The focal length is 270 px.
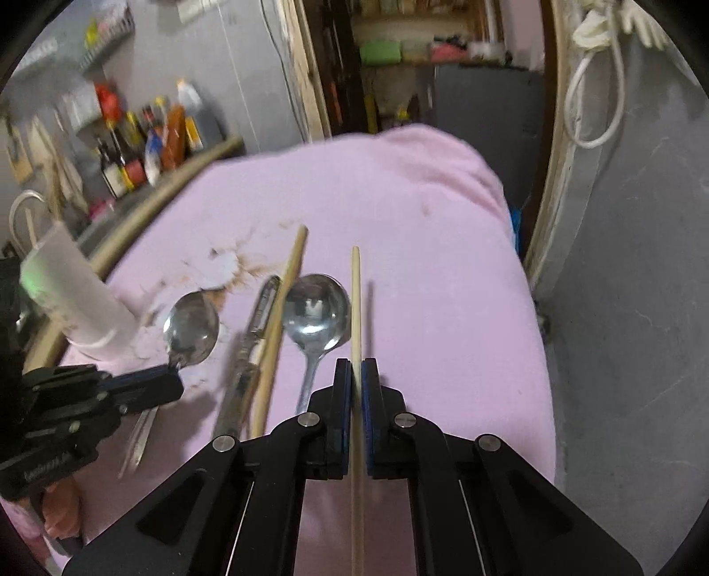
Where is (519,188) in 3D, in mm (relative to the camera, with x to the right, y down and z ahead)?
(734, -470, 964)

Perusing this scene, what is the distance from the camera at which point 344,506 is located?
0.320 ft

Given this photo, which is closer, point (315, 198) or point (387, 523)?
point (387, 523)

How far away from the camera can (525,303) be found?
5.96 inches

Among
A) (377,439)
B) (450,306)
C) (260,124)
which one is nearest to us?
(377,439)

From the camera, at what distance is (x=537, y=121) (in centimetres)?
72.6

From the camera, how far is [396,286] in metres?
0.178

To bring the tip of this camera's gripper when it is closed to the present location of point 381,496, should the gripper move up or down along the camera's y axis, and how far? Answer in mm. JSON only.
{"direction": "down", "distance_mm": 54}

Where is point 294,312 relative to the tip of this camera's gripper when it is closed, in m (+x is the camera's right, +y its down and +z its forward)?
(-0.033, -0.027, 0.024)

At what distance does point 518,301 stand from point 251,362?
0.174 meters

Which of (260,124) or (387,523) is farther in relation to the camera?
(260,124)

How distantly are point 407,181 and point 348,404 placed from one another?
0.239 meters

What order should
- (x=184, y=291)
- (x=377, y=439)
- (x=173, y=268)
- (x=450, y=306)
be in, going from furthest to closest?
(x=173, y=268)
(x=184, y=291)
(x=450, y=306)
(x=377, y=439)

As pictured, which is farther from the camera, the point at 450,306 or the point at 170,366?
the point at 450,306

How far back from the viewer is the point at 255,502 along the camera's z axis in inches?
1.87

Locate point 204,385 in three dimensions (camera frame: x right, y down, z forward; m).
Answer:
(-0.096, 0.059, 0.153)

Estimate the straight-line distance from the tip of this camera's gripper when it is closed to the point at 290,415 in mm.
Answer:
43

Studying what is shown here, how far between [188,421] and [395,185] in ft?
0.900

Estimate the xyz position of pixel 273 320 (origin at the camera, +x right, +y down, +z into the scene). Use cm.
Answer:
(-5.3, 1.7, 17.7)

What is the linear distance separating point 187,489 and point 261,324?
0.136 meters

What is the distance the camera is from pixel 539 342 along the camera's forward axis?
0.439ft

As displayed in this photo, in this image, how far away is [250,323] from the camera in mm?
179

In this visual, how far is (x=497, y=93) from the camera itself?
0.691 m

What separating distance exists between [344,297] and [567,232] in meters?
0.910

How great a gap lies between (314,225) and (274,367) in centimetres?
14.3

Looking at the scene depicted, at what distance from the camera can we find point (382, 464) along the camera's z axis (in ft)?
0.215

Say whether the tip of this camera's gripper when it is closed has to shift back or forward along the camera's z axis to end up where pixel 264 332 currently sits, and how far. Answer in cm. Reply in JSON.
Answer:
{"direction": "forward", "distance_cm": 4.3}
